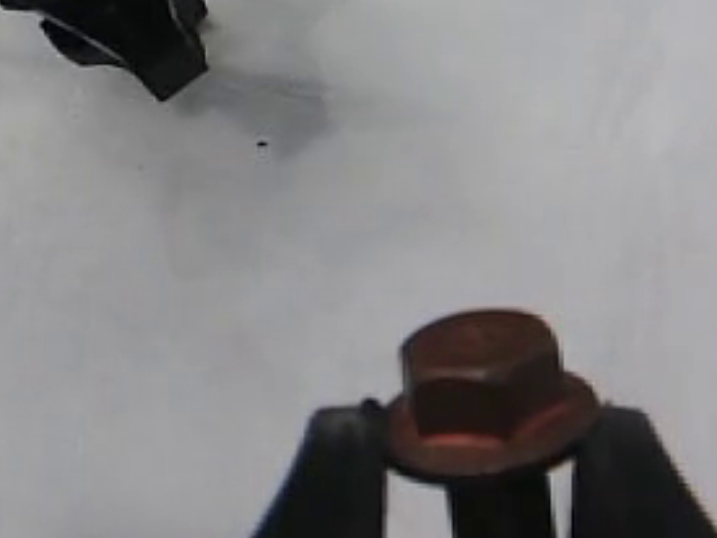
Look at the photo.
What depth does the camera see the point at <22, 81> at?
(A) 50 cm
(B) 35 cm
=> A
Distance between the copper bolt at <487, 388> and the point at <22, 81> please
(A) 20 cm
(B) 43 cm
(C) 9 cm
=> B
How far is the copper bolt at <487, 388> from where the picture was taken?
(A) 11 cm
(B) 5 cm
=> A
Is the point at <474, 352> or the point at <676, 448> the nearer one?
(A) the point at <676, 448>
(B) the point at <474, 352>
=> B
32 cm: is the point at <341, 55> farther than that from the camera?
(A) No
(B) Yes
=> B
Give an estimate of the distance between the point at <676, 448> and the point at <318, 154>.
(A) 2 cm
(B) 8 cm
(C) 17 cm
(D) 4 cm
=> C
